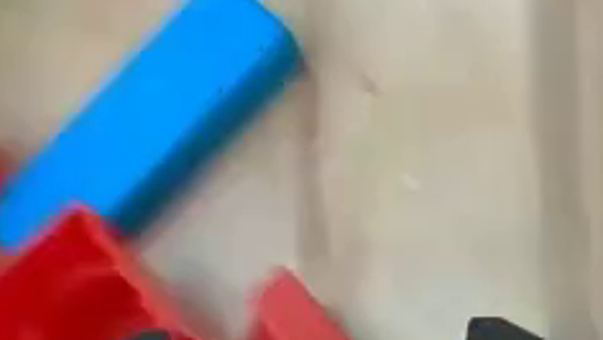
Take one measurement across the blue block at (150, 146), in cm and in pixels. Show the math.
Physical size ≈ 2.7 cm
Edge pixels: (96, 92), (184, 181)
Apparent size = √((184 - 96)² + (181 - 92)²) = 125 px
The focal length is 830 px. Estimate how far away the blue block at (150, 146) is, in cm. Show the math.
Distance = focal length · physical size / apparent size = 830 · 2.7 / 125 = 17.9 cm
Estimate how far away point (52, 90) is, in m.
0.20
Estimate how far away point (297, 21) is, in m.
0.18
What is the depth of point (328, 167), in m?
0.17
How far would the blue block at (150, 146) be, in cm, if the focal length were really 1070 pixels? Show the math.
Distance = focal length · physical size / apparent size = 1070 · 2.7 / 125 = 23.1 cm
